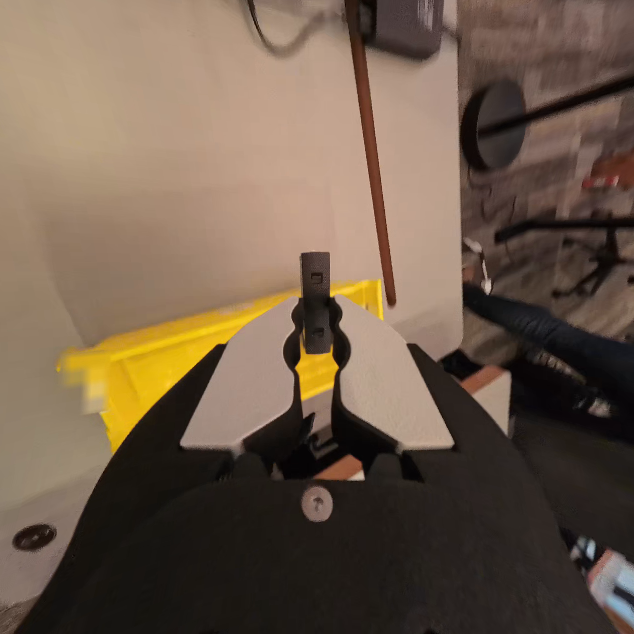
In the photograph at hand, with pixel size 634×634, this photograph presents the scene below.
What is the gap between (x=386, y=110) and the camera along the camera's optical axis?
34.9 centimetres

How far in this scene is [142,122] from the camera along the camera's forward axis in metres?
0.247

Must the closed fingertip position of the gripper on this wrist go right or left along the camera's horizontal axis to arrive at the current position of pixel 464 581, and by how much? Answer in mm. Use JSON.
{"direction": "right", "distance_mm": 22}

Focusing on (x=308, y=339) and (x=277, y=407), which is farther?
(x=308, y=339)

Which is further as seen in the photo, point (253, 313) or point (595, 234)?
point (595, 234)

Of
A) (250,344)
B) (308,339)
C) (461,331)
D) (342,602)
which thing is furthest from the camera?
(461,331)

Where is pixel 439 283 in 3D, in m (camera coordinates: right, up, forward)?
(0.219, 0.060, 0.477)

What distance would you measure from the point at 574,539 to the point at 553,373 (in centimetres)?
168.8

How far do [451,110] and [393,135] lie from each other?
114 millimetres

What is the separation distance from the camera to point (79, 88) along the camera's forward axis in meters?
0.224

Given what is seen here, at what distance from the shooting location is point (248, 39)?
26.6 centimetres

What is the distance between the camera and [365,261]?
0.396 meters

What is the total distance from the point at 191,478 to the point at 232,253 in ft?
0.939

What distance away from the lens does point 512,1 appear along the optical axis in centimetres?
117.7

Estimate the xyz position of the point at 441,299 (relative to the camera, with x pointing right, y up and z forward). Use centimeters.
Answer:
(22.9, 3.1, 48.9)

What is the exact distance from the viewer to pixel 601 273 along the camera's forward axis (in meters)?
1.948

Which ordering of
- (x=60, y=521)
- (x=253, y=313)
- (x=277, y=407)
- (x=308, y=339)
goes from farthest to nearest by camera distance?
(x=60, y=521) > (x=253, y=313) > (x=308, y=339) > (x=277, y=407)

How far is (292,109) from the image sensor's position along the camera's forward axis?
0.982 feet

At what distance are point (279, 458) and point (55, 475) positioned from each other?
14.63 inches

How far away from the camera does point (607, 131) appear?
176.3cm

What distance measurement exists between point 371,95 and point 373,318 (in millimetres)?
363

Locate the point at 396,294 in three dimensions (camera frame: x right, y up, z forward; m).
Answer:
(0.130, 0.038, 0.438)

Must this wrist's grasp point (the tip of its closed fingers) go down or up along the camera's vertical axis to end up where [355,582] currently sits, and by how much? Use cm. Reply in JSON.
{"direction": "down", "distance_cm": 4.9}

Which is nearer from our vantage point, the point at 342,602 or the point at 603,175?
the point at 342,602

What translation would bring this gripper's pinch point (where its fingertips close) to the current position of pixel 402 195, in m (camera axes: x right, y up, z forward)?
(0.126, 0.171, 0.250)

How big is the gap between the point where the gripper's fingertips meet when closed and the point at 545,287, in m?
2.449

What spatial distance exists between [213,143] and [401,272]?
31.0 centimetres
